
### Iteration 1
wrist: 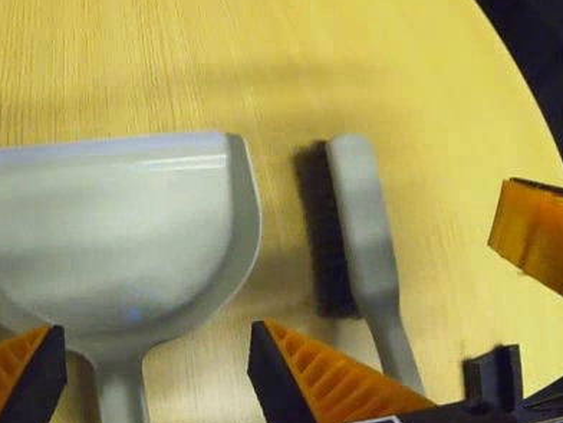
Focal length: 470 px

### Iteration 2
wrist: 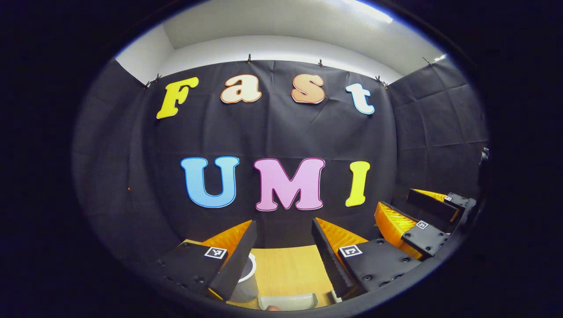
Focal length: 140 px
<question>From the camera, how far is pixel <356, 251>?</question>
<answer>Relative to the camera, pixel <356, 251> sits at a depth of 58 millimeters.</answer>
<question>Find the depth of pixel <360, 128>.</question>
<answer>Pixel <360, 128> appears at a camera distance of 539 millimeters.</answer>
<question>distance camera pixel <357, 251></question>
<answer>Measured from the camera, pixel <357, 251> is 57 millimeters away.</answer>
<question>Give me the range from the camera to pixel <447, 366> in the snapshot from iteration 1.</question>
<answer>The camera sees pixel <447, 366> in the snapshot from iteration 1 at a depth of 258 millimeters.</answer>
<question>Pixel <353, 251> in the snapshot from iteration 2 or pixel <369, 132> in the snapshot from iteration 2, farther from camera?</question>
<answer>Given pixel <353, 251> in the snapshot from iteration 2 and pixel <369, 132> in the snapshot from iteration 2, the farther one from the lens is pixel <369, 132> in the snapshot from iteration 2.</answer>
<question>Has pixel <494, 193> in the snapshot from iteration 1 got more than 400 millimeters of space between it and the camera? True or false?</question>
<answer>false</answer>
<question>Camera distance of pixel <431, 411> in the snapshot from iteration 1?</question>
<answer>Pixel <431, 411> in the snapshot from iteration 1 appears at a camera distance of 83 millimeters.</answer>
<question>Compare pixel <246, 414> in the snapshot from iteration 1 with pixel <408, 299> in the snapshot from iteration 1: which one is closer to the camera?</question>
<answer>From the camera's viewpoint, the closer of pixel <246, 414> in the snapshot from iteration 1 and pixel <408, 299> in the snapshot from iteration 1 is pixel <246, 414> in the snapshot from iteration 1.</answer>
